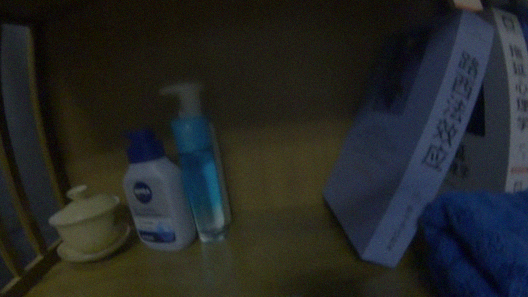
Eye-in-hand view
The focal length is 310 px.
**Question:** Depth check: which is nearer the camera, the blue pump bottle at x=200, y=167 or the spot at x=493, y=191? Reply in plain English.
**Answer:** Of the blue pump bottle at x=200, y=167 and the spot at x=493, y=191, nearest the camera position is the spot at x=493, y=191.

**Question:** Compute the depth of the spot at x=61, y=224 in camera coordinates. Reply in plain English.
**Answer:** Seen from the camera, the spot at x=61, y=224 lies at a depth of 26 cm.

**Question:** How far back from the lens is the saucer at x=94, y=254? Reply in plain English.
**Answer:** Along the camera's viewing axis, the saucer at x=94, y=254 is 27 cm out.

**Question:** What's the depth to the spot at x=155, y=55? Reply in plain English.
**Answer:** The estimated depth of the spot at x=155, y=55 from the camera is 34 cm.

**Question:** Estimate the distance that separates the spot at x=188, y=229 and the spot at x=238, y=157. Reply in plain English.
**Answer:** Taking depth into account, the spot at x=188, y=229 and the spot at x=238, y=157 are 12 cm apart.

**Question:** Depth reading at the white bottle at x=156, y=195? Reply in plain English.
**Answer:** The camera sees the white bottle at x=156, y=195 at a depth of 27 cm.

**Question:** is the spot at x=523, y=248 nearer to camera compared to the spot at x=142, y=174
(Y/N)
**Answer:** Y

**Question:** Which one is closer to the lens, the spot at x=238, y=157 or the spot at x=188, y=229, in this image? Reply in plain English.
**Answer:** Of the spot at x=188, y=229 and the spot at x=238, y=157, the one nearer the lens is the spot at x=188, y=229.

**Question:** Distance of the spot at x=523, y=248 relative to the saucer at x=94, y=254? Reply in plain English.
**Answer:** The direct distance between the saucer at x=94, y=254 and the spot at x=523, y=248 works out to 35 cm.

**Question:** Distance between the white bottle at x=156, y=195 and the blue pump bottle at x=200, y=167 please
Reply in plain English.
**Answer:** The real-world distance between the white bottle at x=156, y=195 and the blue pump bottle at x=200, y=167 is approximately 5 cm.

